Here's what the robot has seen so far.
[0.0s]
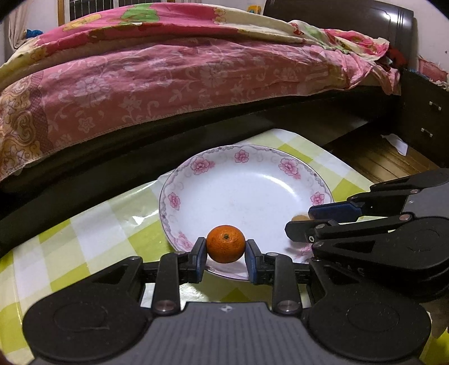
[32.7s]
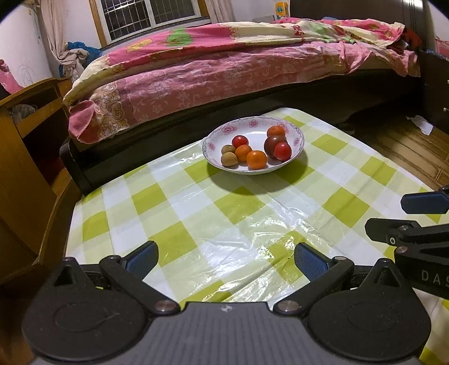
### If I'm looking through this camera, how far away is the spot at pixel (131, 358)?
The depth at the spot at pixel (131, 358) is 1.4 inches.

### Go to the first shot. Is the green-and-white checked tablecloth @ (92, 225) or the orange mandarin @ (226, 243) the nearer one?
Of the green-and-white checked tablecloth @ (92, 225) and the orange mandarin @ (226, 243), the shallower in depth is the orange mandarin.

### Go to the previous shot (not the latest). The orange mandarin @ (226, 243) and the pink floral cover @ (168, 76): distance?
The distance separating the orange mandarin @ (226, 243) and the pink floral cover @ (168, 76) is roughly 8.3 inches.

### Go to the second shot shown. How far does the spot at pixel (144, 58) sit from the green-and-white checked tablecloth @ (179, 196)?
A straight line from the green-and-white checked tablecloth @ (179, 196) to the spot at pixel (144, 58) would be 12.5 inches long.

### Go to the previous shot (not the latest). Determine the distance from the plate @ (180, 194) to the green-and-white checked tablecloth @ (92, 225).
The estimated distance from the green-and-white checked tablecloth @ (92, 225) to the plate @ (180, 194) is 4.4 inches.

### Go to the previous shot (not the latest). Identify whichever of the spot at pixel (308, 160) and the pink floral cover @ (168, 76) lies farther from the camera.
Of the spot at pixel (308, 160) and the pink floral cover @ (168, 76), the more distant from the viewpoint is the spot at pixel (308, 160).

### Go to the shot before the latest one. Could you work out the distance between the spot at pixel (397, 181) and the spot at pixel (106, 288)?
In the real scene, the spot at pixel (397, 181) and the spot at pixel (106, 288) are separated by 8.0 inches, point to point.

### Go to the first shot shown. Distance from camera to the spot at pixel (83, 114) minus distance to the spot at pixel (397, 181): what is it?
The front-to-back separation from the spot at pixel (397, 181) back to the spot at pixel (83, 114) is 2.1 inches.

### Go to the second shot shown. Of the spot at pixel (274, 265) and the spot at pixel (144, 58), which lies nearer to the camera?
Between the spot at pixel (274, 265) and the spot at pixel (144, 58), the one that comes first in depth is the spot at pixel (274, 265).

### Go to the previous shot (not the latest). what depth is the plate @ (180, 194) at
The camera's distance to the plate @ (180, 194) comes out to 8.9 inches.

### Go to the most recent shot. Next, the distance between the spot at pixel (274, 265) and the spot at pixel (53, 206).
The segment joining the spot at pixel (274, 265) and the spot at pixel (53, 206) has a length of 35.1 inches.

